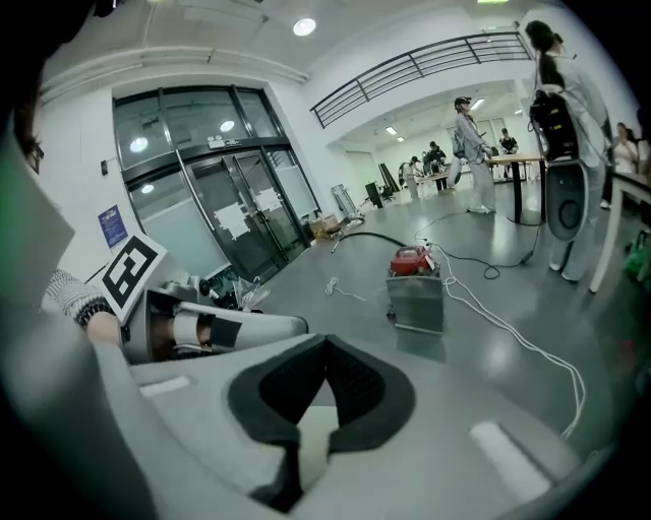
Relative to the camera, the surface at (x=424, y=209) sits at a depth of two hundred seventy-six centimetres.
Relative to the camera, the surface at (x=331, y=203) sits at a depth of four hundred centimetres.
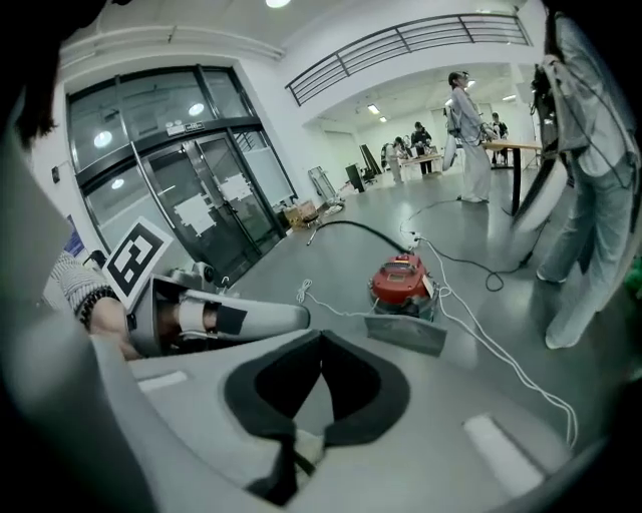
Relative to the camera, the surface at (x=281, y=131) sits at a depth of two hundred ninety centimetres.
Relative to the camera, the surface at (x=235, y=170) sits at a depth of two hundred thirty-five centimetres.
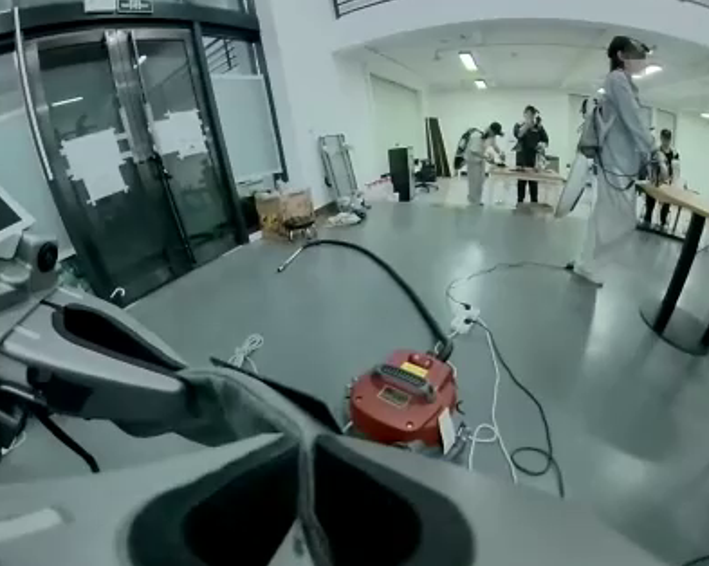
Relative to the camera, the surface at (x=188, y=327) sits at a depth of one hundred fifty-seven centimetres.
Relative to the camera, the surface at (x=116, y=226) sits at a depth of one hundred seventy-seven centimetres.
